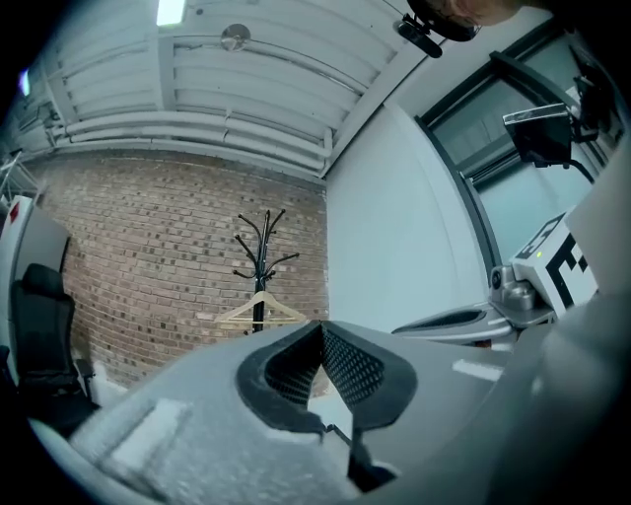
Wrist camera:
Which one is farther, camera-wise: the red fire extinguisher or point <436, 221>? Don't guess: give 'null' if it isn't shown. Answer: null
So how far away from us is the rack in this picture (millimetres)? Don't guess: give 'null' if it isn't shown. Answer: 743mm
